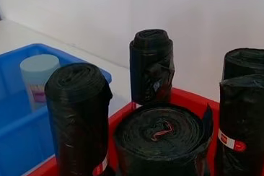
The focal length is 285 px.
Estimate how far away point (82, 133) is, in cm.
18.7
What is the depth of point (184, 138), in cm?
13.2
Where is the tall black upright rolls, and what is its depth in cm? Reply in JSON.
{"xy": [77, 120], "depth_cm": 18.1}
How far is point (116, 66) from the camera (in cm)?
55.3
